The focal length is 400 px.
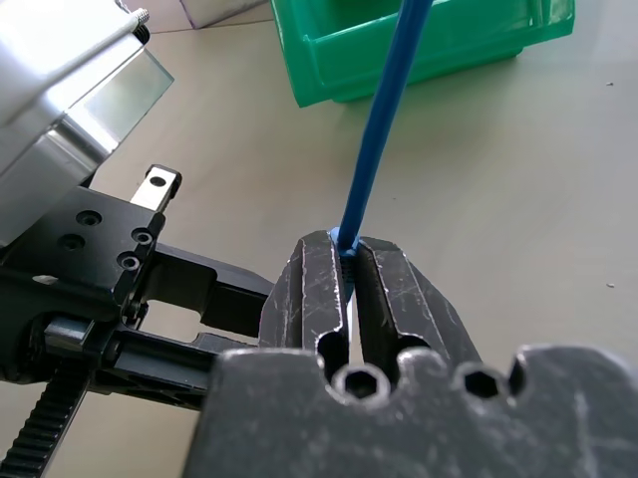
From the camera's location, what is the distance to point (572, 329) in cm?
12.9

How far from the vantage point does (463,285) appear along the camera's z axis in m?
0.15

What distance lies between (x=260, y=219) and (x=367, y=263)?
0.12 metres

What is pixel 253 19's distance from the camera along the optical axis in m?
0.32

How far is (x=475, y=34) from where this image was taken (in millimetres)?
183

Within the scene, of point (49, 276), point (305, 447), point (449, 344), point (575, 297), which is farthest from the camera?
point (575, 297)

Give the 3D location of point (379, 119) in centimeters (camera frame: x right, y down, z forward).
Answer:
(1.3, -2.3, 7.6)

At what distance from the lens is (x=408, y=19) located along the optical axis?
0.07 meters

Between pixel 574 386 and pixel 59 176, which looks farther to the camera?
pixel 59 176

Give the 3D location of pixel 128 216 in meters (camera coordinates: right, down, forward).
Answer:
(-0.053, -0.006, 0.113)

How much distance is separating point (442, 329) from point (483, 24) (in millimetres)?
170

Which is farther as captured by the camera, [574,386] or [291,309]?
[291,309]

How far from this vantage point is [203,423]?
1.61 inches

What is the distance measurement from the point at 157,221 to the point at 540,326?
130mm

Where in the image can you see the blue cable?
(384, 119)

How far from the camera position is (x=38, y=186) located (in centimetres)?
7.9

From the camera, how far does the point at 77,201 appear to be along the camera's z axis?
108 millimetres

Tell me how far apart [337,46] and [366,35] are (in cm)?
1.4
